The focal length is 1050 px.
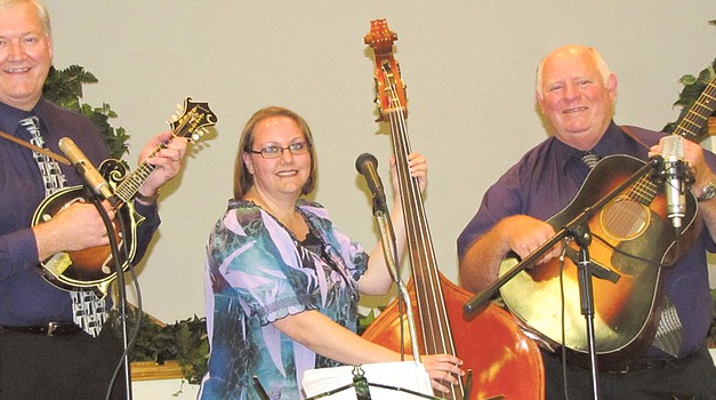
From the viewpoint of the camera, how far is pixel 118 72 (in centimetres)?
527

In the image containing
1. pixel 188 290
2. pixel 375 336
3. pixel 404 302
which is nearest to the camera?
pixel 404 302

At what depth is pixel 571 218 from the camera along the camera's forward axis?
10.6 feet

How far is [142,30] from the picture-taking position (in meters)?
5.30

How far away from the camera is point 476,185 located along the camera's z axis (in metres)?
5.40

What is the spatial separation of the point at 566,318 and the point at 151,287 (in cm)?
259

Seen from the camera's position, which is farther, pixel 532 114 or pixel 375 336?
pixel 532 114

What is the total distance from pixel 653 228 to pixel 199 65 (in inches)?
112

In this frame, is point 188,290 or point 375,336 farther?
point 188,290

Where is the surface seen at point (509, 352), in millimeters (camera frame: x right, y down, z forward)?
(428, 430, 2947)

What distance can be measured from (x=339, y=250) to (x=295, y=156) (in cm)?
34

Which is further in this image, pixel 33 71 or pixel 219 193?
pixel 219 193

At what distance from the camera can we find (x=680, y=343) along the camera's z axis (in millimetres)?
3235

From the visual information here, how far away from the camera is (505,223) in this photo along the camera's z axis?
327cm

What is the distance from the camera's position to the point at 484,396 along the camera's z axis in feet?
9.52

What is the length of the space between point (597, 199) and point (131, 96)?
2812mm

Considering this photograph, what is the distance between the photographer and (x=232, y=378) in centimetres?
300

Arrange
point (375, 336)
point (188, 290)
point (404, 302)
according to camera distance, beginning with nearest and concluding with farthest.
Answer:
point (404, 302), point (375, 336), point (188, 290)

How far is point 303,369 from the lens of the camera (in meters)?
3.01

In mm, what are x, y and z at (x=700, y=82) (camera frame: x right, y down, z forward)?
(1612, -551, 4934)

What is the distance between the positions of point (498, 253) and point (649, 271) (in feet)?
1.51

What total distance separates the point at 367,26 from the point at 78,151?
3052 mm

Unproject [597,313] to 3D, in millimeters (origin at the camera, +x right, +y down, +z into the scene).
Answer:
(721, 342, 3146)
